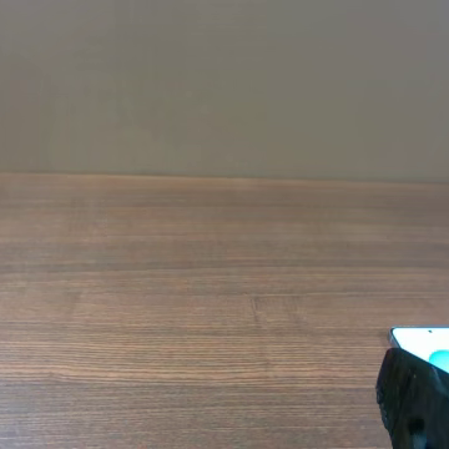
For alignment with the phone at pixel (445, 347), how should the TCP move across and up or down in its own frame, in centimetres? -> 21.0 cm to the right, 16.0 cm down.
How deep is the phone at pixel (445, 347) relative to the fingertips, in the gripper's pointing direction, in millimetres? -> 179 mm.
